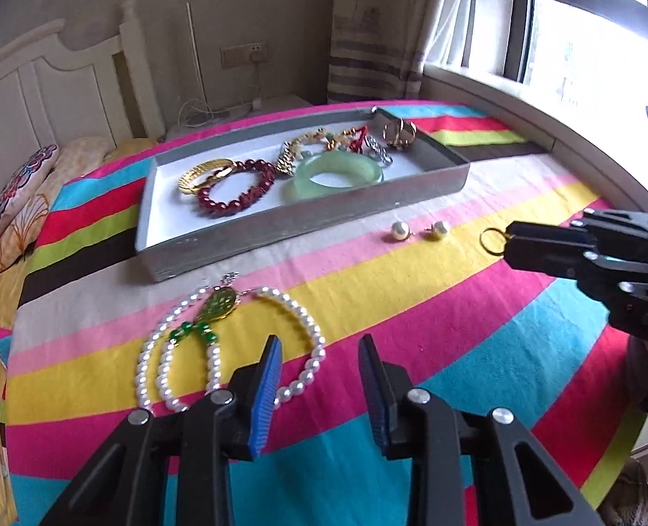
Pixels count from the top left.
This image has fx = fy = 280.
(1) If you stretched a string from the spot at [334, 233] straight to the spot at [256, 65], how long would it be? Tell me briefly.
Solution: Estimated: 1010 mm.
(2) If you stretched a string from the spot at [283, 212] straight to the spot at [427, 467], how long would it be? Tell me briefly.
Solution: Estimated: 169 mm.
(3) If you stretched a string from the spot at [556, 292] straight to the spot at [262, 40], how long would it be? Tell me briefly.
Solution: Estimated: 1136 mm.
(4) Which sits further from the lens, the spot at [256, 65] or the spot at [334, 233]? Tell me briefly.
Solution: The spot at [256, 65] is the more distant one.
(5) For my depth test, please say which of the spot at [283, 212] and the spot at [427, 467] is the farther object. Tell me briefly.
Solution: My answer is the spot at [283, 212].
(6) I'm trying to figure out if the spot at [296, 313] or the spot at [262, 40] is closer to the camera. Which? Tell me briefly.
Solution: The spot at [296, 313].
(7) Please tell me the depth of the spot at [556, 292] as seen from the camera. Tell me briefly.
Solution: Roughly 171 mm.
